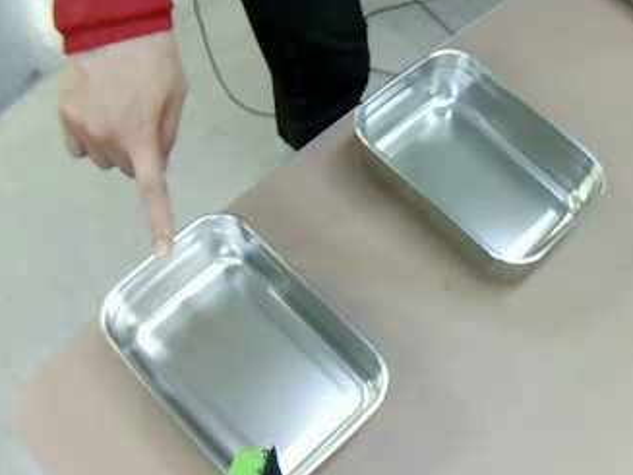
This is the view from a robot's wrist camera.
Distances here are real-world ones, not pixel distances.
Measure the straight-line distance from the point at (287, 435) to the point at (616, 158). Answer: About 372 mm, straight-line.
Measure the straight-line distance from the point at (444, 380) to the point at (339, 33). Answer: About 677 mm, straight-line.
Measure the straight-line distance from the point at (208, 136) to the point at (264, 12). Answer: About 744 mm, straight-line.
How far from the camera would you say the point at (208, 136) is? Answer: Depth: 1695 mm.
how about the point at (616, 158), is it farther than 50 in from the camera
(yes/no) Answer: no
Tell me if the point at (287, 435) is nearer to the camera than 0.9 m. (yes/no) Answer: yes
